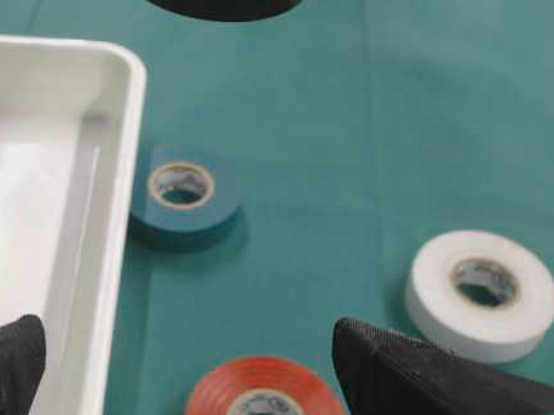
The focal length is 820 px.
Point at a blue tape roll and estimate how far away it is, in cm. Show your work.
Pixel: (187, 213)
Opposite edges: (146, 188), (234, 217)
Size in pixels = sqrt((234 - 146)^2 + (217 - 188)^2) = 93 px
Real size ≈ 5.3 cm
Depth = focal length * real size / size in pixels = 820 * 5.3 / 93 = 46.7 cm
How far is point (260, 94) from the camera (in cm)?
54.7
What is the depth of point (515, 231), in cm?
48.0
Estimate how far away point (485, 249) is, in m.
0.444
